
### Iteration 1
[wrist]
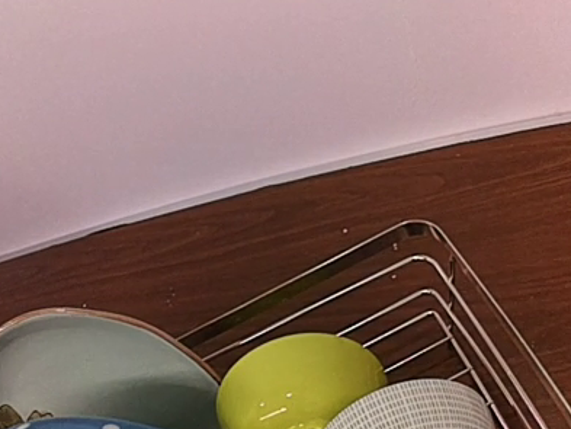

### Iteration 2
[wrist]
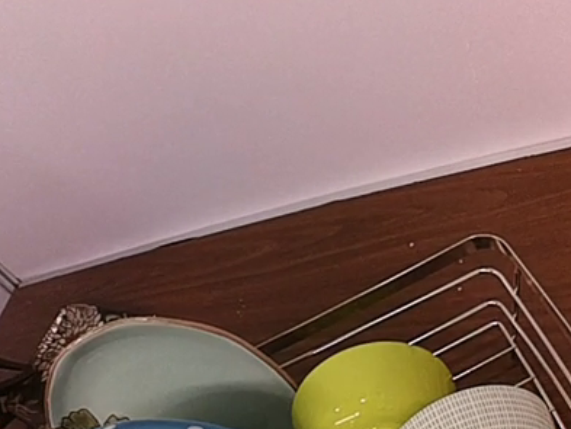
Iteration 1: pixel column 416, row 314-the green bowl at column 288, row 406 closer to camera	green bowl at column 288, row 406
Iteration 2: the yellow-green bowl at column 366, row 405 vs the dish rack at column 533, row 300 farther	dish rack
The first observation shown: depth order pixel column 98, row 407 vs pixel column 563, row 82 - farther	pixel column 563, row 82
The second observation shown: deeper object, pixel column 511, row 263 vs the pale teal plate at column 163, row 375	pixel column 511, row 263
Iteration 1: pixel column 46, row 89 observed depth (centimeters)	56.1
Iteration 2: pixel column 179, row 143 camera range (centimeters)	63.1
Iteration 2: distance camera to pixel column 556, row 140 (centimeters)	49.9
